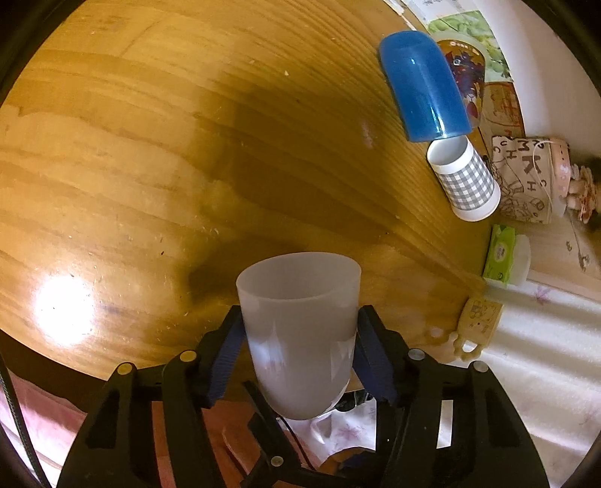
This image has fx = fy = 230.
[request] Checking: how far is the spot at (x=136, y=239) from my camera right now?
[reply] 9.4 centimeters
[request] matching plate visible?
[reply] no
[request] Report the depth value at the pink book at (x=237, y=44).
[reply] not in the image
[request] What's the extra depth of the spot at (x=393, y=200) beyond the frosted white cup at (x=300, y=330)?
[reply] 9.9 centimeters
